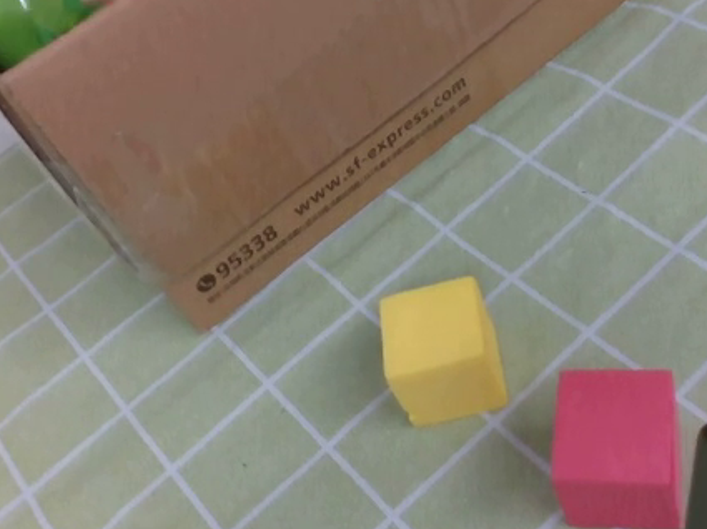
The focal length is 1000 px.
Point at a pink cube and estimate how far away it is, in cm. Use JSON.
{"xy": [618, 456], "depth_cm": 29.3}
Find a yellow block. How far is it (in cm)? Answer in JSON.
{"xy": [443, 370], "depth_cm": 33.6}
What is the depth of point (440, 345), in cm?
33.9
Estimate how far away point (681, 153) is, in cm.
40.6
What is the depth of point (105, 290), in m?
0.455
